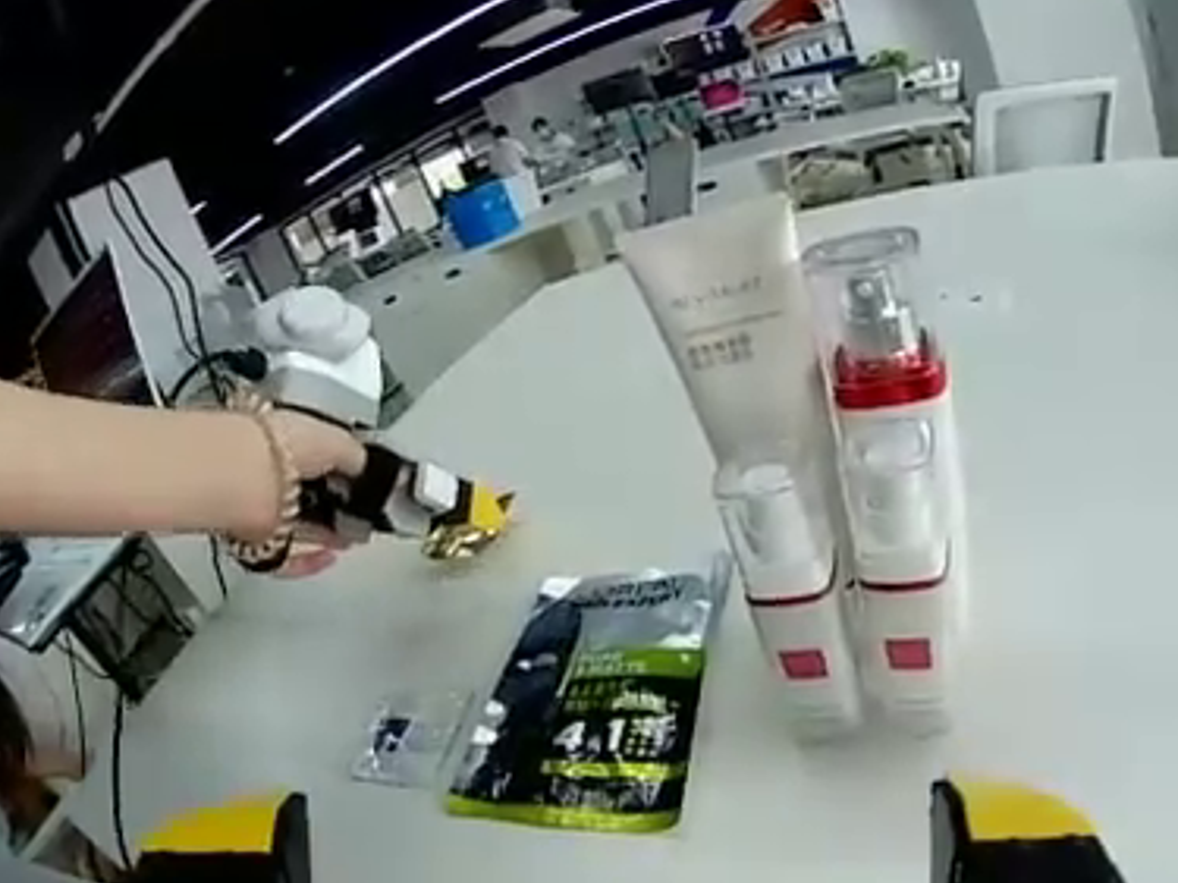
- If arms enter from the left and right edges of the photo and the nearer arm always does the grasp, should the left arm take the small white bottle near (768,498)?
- No.
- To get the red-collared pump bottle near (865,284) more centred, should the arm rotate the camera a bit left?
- No.
